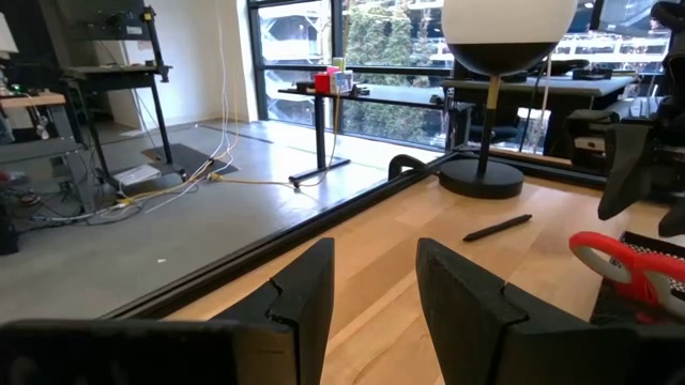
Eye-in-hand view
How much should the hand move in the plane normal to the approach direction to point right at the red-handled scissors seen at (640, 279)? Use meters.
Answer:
right 0.164; down 0.060
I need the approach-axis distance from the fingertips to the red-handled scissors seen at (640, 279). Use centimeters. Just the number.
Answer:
7.7
